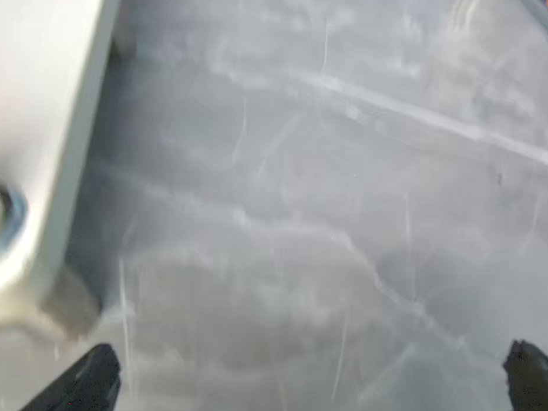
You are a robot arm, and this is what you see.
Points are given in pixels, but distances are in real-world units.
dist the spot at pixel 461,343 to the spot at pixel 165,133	6.8 inches
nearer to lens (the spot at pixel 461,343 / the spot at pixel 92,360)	the spot at pixel 92,360
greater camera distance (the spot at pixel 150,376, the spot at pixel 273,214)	the spot at pixel 273,214
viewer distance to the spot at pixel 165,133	8.7 inches
